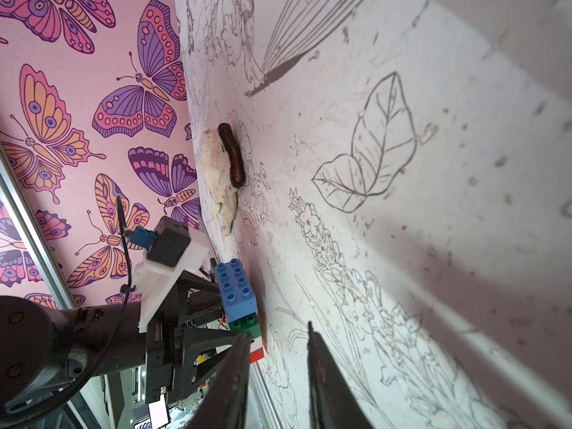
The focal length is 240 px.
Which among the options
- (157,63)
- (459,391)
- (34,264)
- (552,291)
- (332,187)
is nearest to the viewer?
(552,291)

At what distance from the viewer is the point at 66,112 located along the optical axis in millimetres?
490

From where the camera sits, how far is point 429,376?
92 millimetres

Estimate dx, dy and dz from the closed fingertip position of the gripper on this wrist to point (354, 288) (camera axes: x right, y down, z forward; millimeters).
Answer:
(37, -15, 25)

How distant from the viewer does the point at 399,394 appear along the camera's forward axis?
107mm

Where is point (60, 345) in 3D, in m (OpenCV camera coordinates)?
(-0.167, 0.090, 0.174)

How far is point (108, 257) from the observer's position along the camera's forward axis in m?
0.658

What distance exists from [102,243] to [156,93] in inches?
15.75

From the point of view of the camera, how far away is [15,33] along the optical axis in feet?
1.361

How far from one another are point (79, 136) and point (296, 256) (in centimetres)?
61.2

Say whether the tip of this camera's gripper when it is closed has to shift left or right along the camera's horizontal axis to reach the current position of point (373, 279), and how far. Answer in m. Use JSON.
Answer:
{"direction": "right", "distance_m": 0.041}

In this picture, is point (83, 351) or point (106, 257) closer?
point (83, 351)

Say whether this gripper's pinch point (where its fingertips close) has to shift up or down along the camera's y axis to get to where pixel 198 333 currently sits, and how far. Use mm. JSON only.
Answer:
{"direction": "down", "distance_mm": 54}

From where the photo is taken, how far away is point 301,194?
15.2 cm

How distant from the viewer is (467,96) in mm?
65

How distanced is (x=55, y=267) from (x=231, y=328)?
0.629 metres

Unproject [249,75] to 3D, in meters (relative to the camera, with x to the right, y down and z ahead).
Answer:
(-0.029, -0.104, 0.190)

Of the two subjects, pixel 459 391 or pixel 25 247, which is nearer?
pixel 459 391

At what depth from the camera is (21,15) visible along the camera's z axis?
40.9cm

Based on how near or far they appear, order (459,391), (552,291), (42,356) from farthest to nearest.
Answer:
(42,356) > (459,391) > (552,291)

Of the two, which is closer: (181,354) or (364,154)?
(364,154)

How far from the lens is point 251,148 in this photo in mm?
215

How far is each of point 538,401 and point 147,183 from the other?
0.717 metres

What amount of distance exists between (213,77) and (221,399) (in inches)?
12.20

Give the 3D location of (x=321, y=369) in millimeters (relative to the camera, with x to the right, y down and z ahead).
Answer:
(11, 44, 76)

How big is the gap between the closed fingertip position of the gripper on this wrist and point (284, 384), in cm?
19.3

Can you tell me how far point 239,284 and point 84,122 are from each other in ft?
1.757
